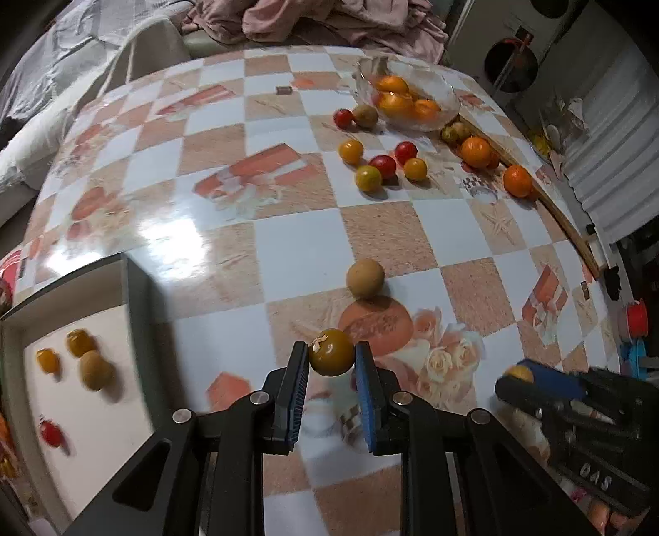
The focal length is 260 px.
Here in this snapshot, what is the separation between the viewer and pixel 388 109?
0.749 ft

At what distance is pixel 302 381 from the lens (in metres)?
0.09

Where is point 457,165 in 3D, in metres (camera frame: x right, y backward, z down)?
(0.141, -0.243, -0.115)

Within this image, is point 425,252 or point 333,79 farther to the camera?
point 333,79

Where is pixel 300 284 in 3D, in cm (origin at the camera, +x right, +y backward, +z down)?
(-1.9, -16.8, 1.1)

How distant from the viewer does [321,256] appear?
178 millimetres

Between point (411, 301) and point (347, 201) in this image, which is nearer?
point (411, 301)

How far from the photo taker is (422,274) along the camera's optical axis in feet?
0.60

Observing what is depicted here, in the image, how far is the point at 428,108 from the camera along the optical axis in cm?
22.9

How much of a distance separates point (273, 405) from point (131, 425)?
134 millimetres

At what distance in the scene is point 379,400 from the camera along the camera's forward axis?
7.5 cm

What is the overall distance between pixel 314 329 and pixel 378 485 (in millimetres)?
117

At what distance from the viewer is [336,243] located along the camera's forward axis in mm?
183

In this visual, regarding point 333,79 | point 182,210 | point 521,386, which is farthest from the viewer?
point 333,79

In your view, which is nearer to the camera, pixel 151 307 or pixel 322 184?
pixel 151 307

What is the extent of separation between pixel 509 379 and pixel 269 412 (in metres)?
0.14

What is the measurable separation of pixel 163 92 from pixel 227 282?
326 millimetres

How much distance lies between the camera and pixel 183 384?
0.434ft

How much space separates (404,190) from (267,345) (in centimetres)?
16.8

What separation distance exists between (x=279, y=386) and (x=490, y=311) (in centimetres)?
17.8

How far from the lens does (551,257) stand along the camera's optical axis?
0.716 ft

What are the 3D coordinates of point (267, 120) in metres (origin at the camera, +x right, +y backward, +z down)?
(-0.064, -0.229, -0.153)

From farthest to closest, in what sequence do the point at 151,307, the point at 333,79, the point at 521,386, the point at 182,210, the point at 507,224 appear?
the point at 333,79
the point at 507,224
the point at 182,210
the point at 151,307
the point at 521,386
